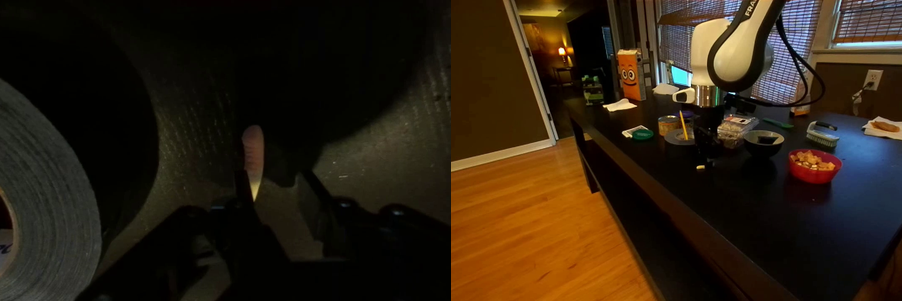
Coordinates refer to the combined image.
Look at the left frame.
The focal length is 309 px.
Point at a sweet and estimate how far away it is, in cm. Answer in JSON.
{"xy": [254, 158], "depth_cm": 17.3}
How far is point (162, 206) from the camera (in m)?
0.191
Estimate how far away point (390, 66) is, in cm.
16.3
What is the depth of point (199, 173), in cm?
18.3
